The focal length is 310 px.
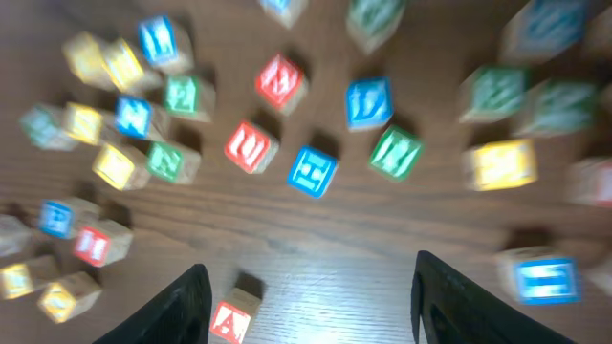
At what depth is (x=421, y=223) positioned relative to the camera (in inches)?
10.11

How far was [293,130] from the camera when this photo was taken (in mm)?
277

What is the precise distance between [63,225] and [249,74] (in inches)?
8.91

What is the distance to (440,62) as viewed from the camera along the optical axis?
25.2 cm

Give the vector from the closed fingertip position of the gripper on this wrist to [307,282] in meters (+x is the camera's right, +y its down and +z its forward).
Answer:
(0.004, 0.065, 0.182)

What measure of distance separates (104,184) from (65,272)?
108mm

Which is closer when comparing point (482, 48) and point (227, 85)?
point (482, 48)

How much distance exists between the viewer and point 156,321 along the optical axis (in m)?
0.064

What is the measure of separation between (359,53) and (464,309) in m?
0.237

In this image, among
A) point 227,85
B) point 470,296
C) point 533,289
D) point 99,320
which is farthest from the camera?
point 99,320

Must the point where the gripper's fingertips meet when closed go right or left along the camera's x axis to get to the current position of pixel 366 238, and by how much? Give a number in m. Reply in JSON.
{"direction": "right", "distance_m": 0.055}

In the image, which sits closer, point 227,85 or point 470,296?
point 470,296

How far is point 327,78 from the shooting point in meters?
0.270

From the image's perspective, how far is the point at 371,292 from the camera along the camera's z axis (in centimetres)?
26.6

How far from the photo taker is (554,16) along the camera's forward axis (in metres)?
0.208

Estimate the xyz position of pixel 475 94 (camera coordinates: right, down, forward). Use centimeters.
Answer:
(12.3, -5.5, 22.0)

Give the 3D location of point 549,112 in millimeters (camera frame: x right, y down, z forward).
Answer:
(168, -40, 210)

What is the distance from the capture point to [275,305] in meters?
0.283

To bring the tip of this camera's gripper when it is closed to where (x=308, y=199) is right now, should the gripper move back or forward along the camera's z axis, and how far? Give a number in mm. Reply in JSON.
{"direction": "forward", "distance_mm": 180}

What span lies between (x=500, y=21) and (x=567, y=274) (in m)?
0.193

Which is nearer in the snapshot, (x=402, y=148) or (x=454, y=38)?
(x=402, y=148)

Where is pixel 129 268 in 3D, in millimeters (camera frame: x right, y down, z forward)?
(-176, 100, 313)

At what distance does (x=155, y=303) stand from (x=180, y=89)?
0.751 feet

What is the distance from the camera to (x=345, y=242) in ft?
0.884

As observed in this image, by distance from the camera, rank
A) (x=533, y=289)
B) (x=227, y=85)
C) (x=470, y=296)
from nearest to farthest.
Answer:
1. (x=470, y=296)
2. (x=533, y=289)
3. (x=227, y=85)

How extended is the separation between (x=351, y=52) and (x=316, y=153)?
0.096 meters

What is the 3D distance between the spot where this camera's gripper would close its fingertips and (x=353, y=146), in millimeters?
185
